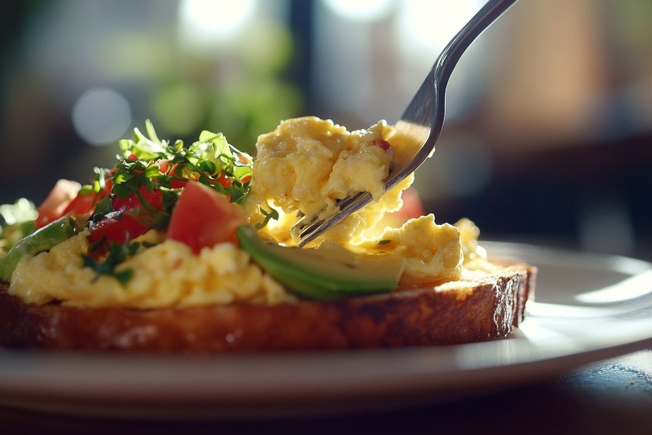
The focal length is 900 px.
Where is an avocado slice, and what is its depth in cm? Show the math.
Location: (321, 268)
Opposite edges: (240, 247), (397, 282)
Apparent size = sqrt((397 - 240)**2 + (282 - 247)**2) = 161 px
Physical size ~ 3.7 cm
Distance from the camera = focal length * physical size / apparent size = 900 * 3.7 / 161 = 20.7 cm
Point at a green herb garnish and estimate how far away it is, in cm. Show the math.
Location: (182, 164)
Opposite edges: (119, 162), (251, 168)
Apparent size = sqrt((251 - 119)**2 + (168 - 162)**2) = 132 px
Physical size ~ 3.6 cm
Distance from the camera = focal length * physical size / apparent size = 900 * 3.6 / 132 = 24.5 cm
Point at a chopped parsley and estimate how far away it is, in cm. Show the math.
Location: (113, 261)
Opposite edges: (93, 270), (149, 244)
Apparent size = sqrt((149 - 93)**2 + (270 - 244)**2) = 62 px
Physical size ~ 1.4 cm
Distance from the camera = focal length * physical size / apparent size = 900 * 1.4 / 62 = 20.3 cm
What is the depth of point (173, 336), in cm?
19.9
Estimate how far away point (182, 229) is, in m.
0.213
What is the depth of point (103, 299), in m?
0.204
